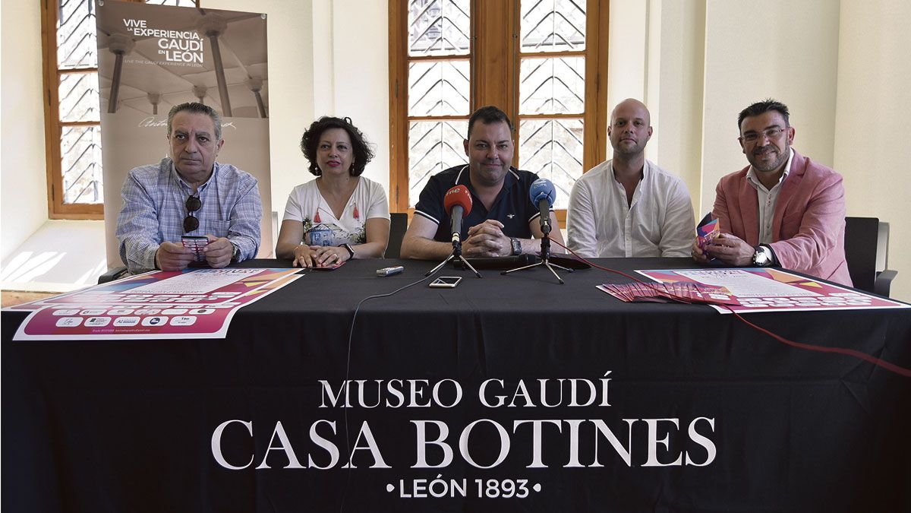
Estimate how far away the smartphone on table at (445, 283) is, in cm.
138.3
